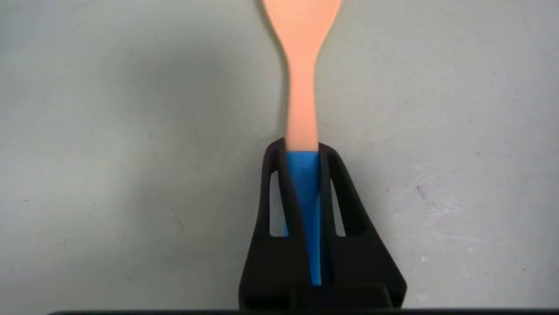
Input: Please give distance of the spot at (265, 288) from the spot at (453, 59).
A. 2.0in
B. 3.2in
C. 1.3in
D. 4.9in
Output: D
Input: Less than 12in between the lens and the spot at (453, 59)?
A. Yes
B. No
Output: A
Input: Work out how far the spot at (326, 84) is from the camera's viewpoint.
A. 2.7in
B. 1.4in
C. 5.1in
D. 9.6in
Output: C
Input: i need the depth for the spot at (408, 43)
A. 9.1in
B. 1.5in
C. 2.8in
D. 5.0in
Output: D
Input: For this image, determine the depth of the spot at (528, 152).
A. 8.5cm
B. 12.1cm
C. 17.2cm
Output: B
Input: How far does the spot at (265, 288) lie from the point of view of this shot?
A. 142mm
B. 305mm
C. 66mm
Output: C
